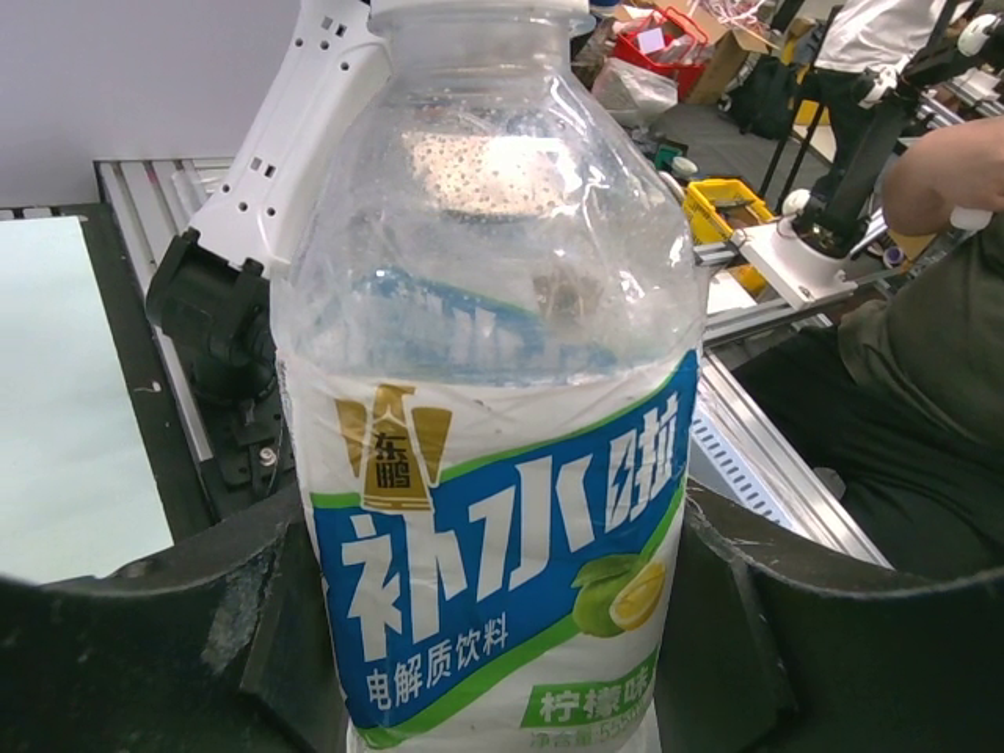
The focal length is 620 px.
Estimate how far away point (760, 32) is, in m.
3.29
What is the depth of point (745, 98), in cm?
352.5
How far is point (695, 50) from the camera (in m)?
3.23
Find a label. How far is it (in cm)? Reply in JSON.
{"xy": [502, 612], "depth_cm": 9.3}
